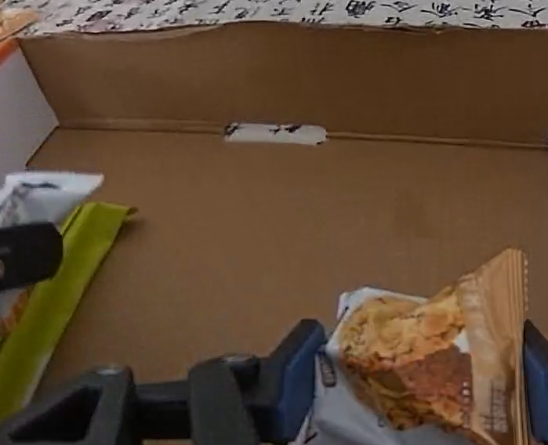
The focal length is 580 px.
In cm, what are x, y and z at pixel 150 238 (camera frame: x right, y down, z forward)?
(-6.0, 0.8, 27.8)

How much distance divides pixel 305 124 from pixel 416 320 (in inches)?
7.71

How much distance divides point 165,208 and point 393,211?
0.113 meters

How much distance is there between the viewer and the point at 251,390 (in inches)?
3.81

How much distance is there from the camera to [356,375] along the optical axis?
0.400 ft

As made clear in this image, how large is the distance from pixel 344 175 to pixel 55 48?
0.188 m

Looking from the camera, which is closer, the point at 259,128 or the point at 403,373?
the point at 403,373

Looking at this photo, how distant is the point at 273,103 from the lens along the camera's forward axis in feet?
0.991

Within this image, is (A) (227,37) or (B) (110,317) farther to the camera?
(A) (227,37)

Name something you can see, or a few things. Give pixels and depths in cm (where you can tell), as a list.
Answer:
- orange packet [430, 374]: 11.3 cm
- green packet [45, 296]

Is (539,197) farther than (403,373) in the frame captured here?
Yes

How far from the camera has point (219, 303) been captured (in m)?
0.243

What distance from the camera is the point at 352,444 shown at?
11.9cm

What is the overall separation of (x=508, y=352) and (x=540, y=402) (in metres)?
0.022

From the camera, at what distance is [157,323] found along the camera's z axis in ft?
0.796

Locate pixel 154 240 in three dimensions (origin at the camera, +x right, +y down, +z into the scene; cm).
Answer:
(-5.8, 0.9, 27.6)

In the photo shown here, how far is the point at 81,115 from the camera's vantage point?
0.352 meters

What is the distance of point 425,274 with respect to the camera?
0.762ft
